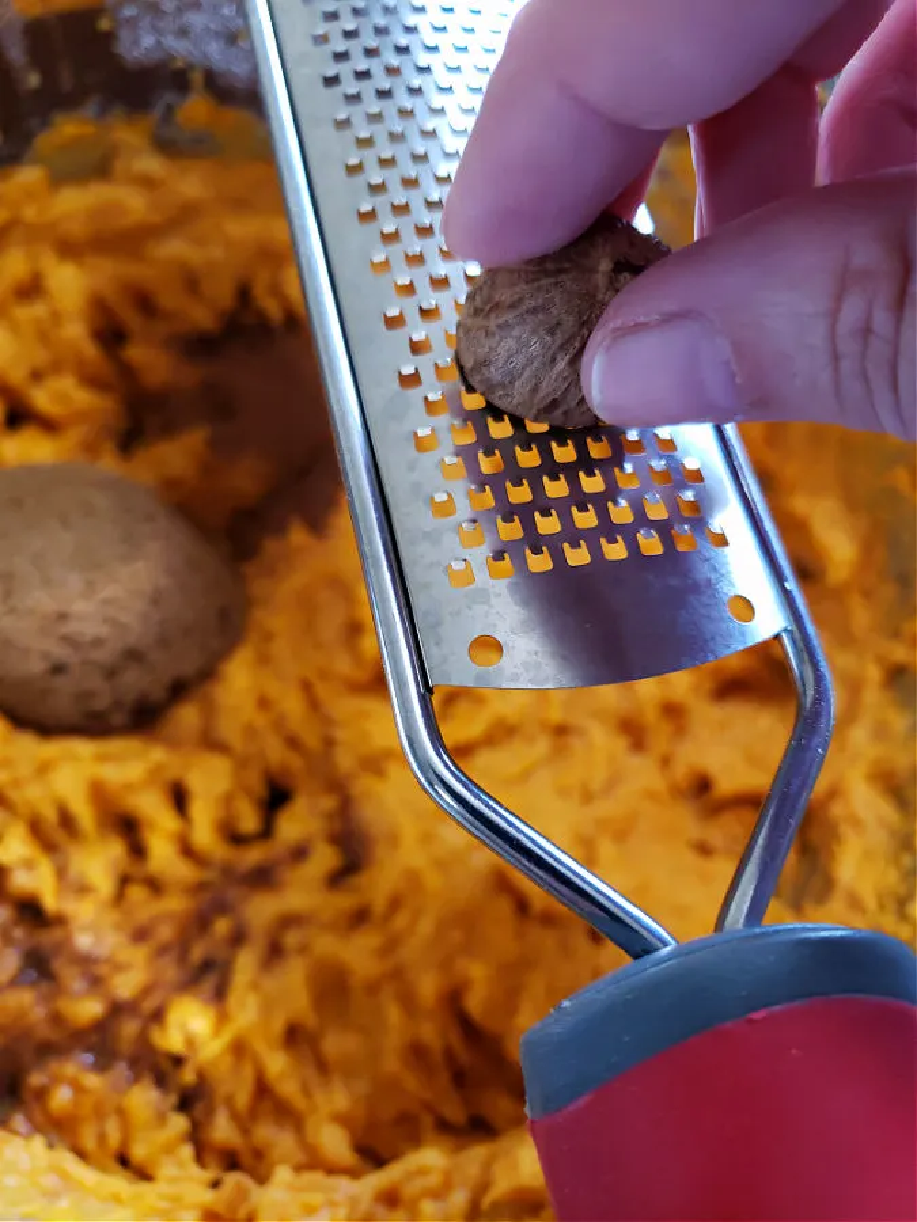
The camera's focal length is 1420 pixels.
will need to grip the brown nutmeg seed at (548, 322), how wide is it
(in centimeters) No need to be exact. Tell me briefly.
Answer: Close to 2cm.
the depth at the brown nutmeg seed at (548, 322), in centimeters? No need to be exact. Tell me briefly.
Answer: I'd say 13cm.
